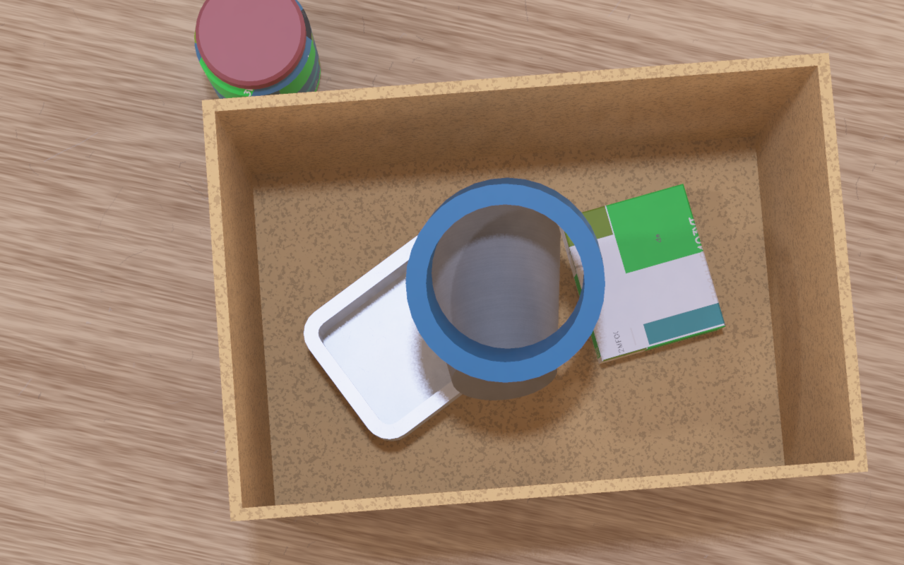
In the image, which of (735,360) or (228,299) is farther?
(735,360)

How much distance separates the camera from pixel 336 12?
1.309 metres

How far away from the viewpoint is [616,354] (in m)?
1.260

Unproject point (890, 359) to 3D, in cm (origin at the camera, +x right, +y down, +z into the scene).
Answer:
(25.0, 4.4, 129.3)

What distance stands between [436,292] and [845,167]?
277 millimetres

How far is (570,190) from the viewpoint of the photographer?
4.256ft

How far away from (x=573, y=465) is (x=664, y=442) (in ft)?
0.174

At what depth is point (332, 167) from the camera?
1292 mm

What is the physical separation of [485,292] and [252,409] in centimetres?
13.5

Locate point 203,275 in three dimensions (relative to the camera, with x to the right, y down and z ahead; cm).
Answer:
(-14.1, -0.4, 129.5)

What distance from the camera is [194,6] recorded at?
1309mm

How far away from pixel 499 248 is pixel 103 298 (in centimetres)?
26.1

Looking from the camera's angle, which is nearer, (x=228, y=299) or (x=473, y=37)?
(x=228, y=299)

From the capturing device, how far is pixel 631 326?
4.139ft

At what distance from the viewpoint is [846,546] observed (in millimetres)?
1283

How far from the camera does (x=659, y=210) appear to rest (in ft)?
4.159
